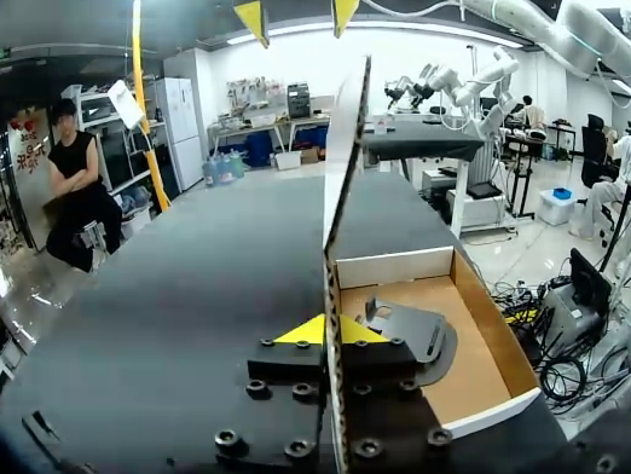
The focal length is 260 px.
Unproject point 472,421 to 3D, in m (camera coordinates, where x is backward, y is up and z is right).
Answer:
(-0.101, -0.113, 0.090)

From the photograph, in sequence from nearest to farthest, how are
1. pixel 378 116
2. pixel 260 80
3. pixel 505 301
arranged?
pixel 505 301 < pixel 378 116 < pixel 260 80

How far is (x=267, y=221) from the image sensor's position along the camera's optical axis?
0.481 meters

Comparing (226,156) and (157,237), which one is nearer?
(157,237)

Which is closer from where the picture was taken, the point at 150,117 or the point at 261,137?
the point at 150,117

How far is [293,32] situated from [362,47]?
4.356 ft

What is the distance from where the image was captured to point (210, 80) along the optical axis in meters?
4.073

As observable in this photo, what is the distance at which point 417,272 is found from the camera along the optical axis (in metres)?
0.277

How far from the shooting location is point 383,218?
43.6 cm

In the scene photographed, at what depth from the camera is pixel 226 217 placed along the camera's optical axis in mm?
533

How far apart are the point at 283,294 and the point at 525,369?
262mm

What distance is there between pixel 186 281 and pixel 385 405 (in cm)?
35.0

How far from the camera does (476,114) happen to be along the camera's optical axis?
1.549 metres

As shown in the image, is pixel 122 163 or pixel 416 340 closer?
pixel 416 340

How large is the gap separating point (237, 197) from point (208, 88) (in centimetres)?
476.7

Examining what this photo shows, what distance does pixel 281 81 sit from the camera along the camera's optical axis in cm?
411.6

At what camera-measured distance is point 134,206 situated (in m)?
2.646

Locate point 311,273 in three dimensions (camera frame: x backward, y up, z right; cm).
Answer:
(-32.5, -4.7, -0.6)

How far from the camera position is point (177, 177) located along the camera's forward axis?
140.86 inches

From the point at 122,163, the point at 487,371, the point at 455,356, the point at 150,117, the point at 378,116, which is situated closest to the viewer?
the point at 487,371

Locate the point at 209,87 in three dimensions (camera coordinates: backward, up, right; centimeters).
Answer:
(-406.6, 287.0, -212.7)

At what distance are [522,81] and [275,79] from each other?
17.795 ft

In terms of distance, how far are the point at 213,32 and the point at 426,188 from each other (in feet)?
15.142
